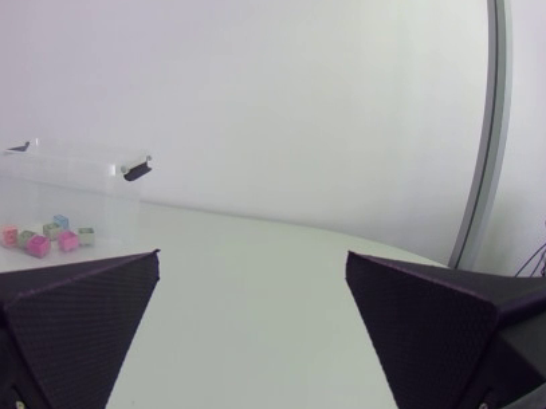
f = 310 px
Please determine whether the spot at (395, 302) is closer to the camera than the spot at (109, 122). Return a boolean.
true

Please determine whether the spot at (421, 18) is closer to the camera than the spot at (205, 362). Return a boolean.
false

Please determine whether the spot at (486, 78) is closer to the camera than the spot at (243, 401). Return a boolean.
false

